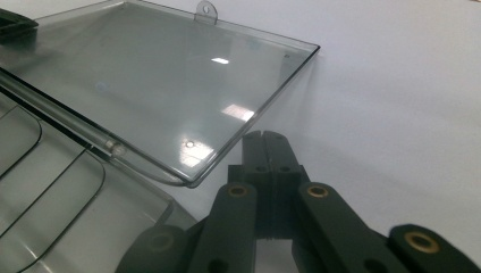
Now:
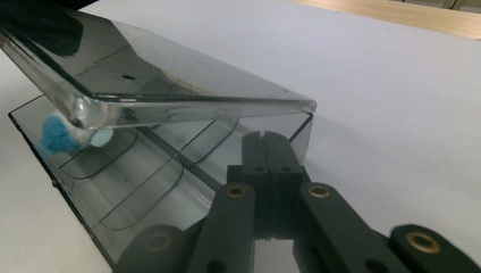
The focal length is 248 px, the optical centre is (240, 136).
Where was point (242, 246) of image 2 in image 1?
on the gripper
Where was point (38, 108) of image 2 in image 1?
out of view
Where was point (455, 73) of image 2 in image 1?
[425, 53]
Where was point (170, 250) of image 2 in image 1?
on the gripper
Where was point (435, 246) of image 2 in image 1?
on the gripper
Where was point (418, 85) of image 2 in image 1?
[376, 79]
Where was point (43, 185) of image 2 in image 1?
out of view
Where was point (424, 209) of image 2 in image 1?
out of view
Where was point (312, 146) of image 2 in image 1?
hidden
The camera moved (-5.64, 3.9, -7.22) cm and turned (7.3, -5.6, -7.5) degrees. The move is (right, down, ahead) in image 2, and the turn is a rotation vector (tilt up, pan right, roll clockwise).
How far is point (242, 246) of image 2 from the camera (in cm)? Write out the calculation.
Match in image 1: it moves with the camera, so can't triangulate
Estimated depth ≈ 5.1 cm
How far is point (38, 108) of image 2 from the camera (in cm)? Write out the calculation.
Match in image 1: out of view, so can't triangulate
Estimated depth ≈ 18.8 cm
